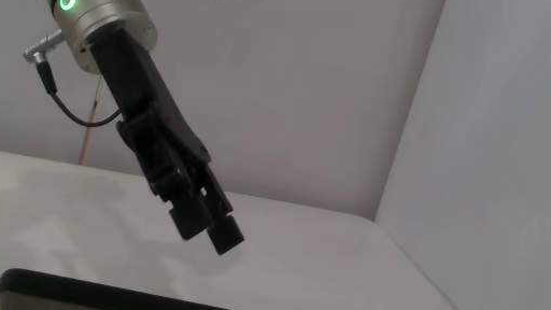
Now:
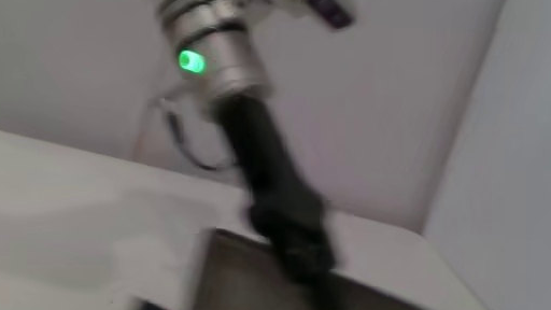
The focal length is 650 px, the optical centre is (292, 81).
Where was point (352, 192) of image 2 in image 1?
[306, 183]
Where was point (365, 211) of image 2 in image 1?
[320, 202]
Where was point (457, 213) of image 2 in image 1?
[410, 198]
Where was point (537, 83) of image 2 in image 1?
[480, 66]
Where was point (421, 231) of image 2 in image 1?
[373, 218]
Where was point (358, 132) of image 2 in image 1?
[310, 124]
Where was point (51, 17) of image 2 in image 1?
out of view
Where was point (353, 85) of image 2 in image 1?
[302, 77]
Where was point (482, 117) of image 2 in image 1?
[430, 103]
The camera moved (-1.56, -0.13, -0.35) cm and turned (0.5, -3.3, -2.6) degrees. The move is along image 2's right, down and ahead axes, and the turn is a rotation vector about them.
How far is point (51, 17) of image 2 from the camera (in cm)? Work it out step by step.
In image 1: out of view, so can't triangulate
Estimated depth ≈ 68.5 cm
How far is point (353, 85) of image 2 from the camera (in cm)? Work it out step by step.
In image 1: (302, 77)
Lens distortion: small
Without the rotation = (302, 77) rotated by (-0.5, 3.3, 2.6) degrees = (340, 84)
Shift in x = 340 - 353 = -13 px
Pixels from centre = 340 - 292 = 48 px
Depth = (focal length · move right - pixels from centre · move ahead) / shift = (650 · (-1.56) - 48 · (-0.35)) / (-13) = (-1014 - (-16.8)) / (-13) = -997.2 / (-13) = 76.7 cm
